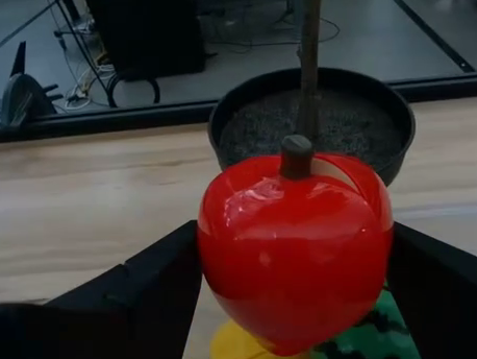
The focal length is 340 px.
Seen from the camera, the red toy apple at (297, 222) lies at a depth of 77 millimeters.
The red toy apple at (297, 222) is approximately 50 millimeters in width.
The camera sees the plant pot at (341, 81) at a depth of 245 millimeters.
